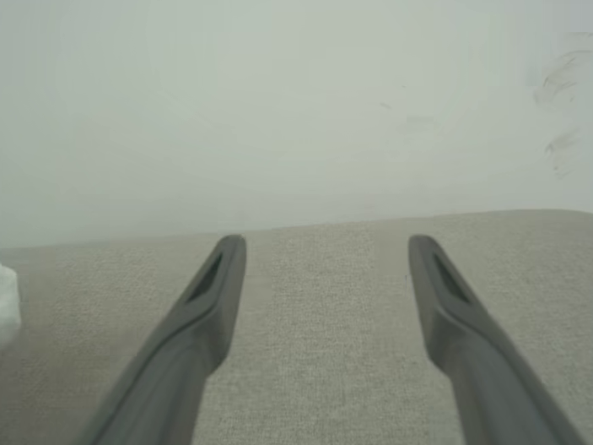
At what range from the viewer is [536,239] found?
1.267 feet

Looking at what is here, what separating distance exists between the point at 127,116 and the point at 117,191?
0.387ft

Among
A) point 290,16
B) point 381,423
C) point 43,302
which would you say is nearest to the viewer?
point 381,423

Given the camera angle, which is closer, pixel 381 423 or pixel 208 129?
pixel 381 423

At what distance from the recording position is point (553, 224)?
0.410 metres

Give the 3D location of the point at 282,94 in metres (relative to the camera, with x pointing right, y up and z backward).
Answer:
(-0.018, 0.169, -0.545)

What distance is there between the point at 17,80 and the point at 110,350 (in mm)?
443

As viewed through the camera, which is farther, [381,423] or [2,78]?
[2,78]

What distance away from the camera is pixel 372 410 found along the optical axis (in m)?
0.238

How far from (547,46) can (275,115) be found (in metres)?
0.362

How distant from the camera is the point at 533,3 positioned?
0.474 metres

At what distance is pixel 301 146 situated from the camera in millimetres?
577

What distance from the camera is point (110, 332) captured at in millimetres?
326

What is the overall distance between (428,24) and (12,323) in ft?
1.688

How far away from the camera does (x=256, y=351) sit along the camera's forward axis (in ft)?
0.943

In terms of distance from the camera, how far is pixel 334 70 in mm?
527

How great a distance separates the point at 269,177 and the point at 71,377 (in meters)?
0.376

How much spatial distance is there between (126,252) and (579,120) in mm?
603

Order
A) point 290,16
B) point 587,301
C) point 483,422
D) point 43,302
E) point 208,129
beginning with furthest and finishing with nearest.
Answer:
point 208,129, point 290,16, point 43,302, point 587,301, point 483,422

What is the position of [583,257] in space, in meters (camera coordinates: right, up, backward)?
(0.260, -0.032, -0.352)

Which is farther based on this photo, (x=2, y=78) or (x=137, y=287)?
(x=2, y=78)

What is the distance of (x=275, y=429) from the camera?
9.26 inches

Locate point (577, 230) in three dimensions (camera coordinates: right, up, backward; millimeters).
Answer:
(288, -7, -397)
